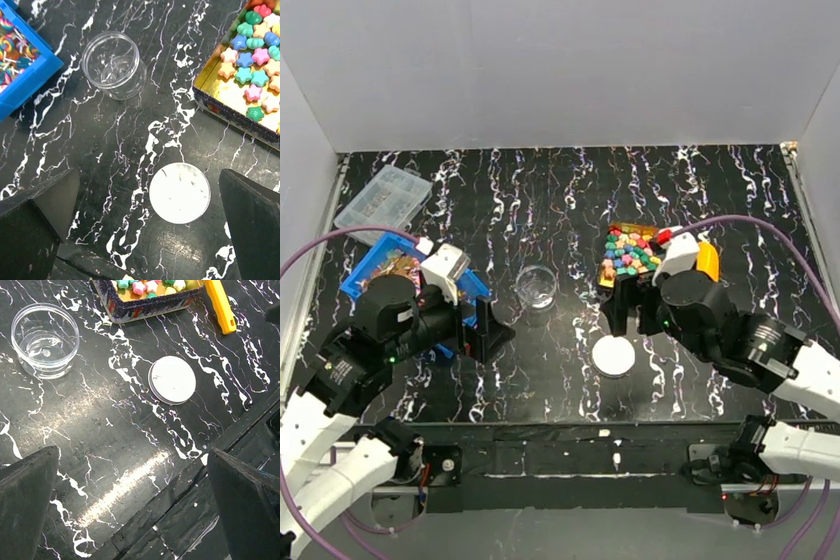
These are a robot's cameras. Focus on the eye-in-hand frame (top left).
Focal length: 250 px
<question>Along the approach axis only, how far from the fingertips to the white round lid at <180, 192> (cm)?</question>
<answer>Looks like 8.8 centimetres.</answer>
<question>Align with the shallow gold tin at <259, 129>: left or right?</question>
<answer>Right, judging by the image.</answer>
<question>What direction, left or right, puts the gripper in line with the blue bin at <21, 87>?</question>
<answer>It's left for the blue bin at <21, 87>.</answer>
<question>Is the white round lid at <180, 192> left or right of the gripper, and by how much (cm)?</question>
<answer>4.2 centimetres right.</answer>
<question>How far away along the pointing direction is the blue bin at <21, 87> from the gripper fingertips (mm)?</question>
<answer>243 millimetres in the pointing direction.</answer>
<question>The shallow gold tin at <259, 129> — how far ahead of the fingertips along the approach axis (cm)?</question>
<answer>12.7 centimetres or so.</answer>
